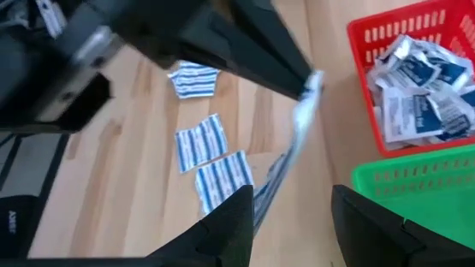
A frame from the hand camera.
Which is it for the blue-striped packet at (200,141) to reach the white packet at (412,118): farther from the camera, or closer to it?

Closer.

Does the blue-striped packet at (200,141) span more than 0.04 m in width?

Yes.

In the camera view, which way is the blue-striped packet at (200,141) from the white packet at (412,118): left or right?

Left.

